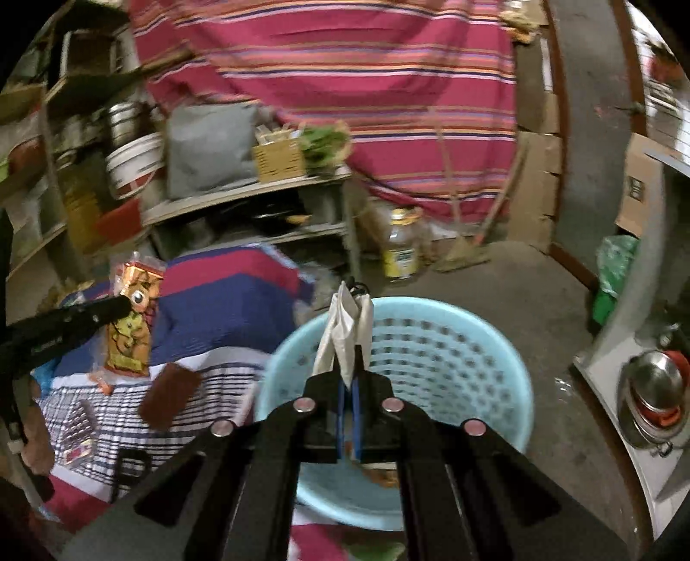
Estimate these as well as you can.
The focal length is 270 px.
Compute the depth of the surface at (415,183) in camera coordinates. I need it in inches. No need to be exact. Leave out the unit.
48

I'd like to know the distance between the surface at (167,453) and the surface at (567,226). I need it in inches. No need to be exact. Leave out the unit.
67

How far is the surface at (136,383) to the surface at (209,322), in inches? No need to be exact. Leave out the unit.
5

how far between the surface at (370,480) and the surface at (415,183)
I need it in inches. No need to be exact. Leave out the unit.
49

Report the depth value at the surface at (209,322). I need it in inches. No need to be exact. Leave out the unit.
13

Does the camera see the surface at (567,226) from a shorter distance than the surface at (531,231)?
Yep.

